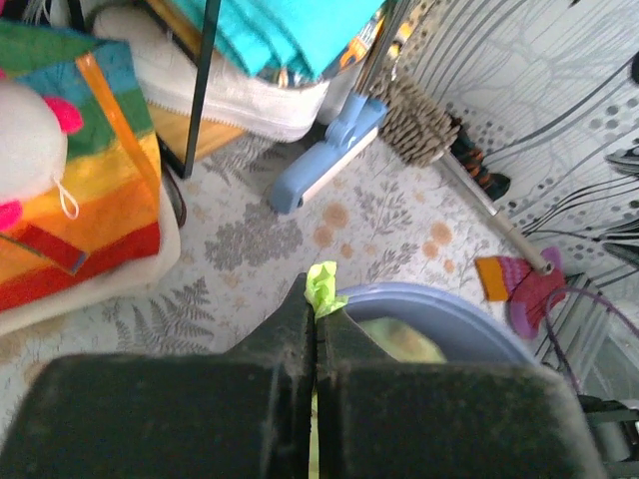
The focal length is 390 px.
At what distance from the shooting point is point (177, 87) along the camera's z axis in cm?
45.7

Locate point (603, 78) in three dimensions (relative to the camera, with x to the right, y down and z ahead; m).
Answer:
(0.402, -0.237, 0.541)

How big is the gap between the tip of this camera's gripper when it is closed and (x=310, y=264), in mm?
373

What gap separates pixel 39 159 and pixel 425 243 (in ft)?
1.647

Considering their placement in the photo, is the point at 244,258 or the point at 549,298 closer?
the point at 244,258

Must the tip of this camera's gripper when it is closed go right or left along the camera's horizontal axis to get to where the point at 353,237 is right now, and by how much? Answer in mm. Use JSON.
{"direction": "right", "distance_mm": 52}

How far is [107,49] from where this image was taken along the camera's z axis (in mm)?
412

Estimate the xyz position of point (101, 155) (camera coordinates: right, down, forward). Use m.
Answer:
(-0.244, -0.102, 0.430)

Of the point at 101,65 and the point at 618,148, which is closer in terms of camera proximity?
the point at 101,65

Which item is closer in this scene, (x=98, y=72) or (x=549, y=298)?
(x=98, y=72)

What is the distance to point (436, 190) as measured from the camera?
2.161 feet

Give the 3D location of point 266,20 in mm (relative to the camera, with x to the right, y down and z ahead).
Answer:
(-41, -175, 299)

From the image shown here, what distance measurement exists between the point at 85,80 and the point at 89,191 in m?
0.120

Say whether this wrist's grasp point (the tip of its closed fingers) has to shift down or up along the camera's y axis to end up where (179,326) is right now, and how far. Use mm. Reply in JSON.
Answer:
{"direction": "down", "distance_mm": 76}

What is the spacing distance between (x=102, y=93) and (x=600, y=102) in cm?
66.5

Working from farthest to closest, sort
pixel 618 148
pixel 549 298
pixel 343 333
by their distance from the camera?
pixel 549 298 → pixel 618 148 → pixel 343 333

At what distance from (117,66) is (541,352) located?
2.339ft

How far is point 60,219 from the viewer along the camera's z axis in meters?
0.382

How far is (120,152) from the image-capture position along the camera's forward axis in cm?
43.5

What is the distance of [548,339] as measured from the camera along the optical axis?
2.063ft

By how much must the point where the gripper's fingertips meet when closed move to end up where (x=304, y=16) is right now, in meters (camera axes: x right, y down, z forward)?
(-0.010, -0.197, 0.154)

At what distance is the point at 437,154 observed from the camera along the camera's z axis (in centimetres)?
62.5

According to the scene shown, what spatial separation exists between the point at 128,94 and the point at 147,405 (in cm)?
49.0

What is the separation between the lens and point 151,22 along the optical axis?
44.4cm

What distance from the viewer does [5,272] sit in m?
0.347

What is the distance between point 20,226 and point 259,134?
0.289 metres

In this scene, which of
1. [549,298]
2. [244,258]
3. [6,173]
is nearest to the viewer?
[6,173]
